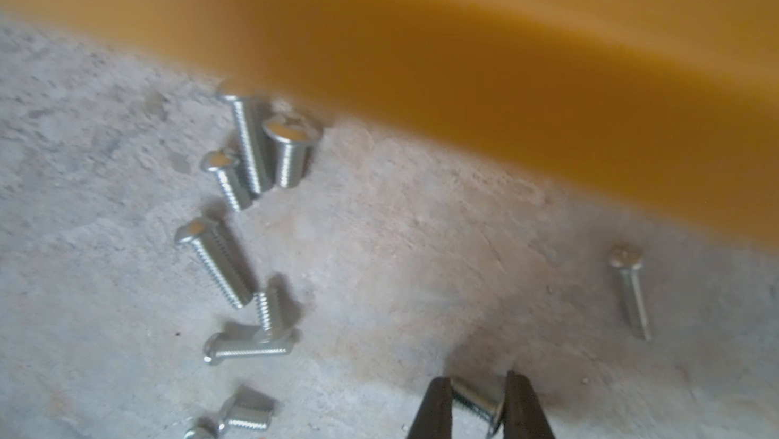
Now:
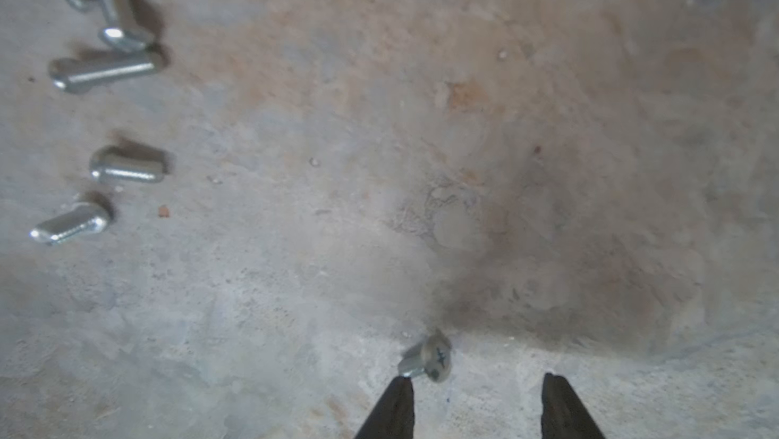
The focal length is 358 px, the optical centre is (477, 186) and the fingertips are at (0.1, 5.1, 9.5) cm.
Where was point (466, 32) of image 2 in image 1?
[557, 360]
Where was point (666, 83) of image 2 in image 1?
[725, 421]
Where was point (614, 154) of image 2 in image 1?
out of view
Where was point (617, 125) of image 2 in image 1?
out of view
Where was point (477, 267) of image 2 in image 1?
out of view
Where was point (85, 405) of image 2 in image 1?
out of view
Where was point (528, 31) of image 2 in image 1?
[610, 367]
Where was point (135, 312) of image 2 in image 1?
out of view
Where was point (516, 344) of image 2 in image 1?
out of view
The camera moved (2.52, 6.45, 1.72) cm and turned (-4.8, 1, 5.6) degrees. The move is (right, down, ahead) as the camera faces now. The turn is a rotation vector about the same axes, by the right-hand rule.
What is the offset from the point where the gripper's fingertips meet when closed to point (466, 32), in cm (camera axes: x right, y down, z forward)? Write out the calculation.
In image 1: (557, 360)
Lens distortion: small, but non-square pixels can throw off triangulation
Depth by eye ~ 8.0 cm
Right of the camera ~ -0.2 cm
Down from the camera ~ -3.2 cm
From the fingertips = (right, down, depth) - fingertips = (-0.2, -3.2, 8.0) - (0.1, 5.1, 9.5) = (-0.3, -8.3, -1.5) cm
Between the fingers? no
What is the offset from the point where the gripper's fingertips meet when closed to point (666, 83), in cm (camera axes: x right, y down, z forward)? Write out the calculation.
In image 1: (725, 421)
Lens distortion: small, but non-square pixels can throw off triangulation
Depth by eye ~ 8.2 cm
Right of the camera ~ 4.3 cm
Down from the camera ~ -2.2 cm
From the fingertips = (right, down, depth) - fingertips = (4.3, -2.2, 8.2) - (0.1, 5.1, 9.5) = (4.2, -7.3, -1.3) cm
Between the fingers? no
